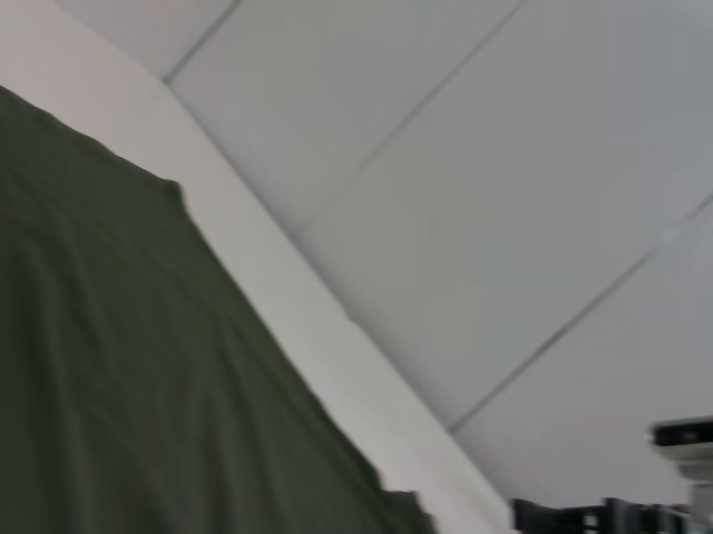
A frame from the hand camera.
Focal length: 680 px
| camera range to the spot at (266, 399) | 524 mm. |
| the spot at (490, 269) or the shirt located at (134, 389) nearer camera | The shirt located at (134, 389). |
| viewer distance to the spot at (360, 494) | 518 mm. |
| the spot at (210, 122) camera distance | 1187 mm. |
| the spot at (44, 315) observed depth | 375 mm. |
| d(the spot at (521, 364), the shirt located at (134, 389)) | 647 mm. |
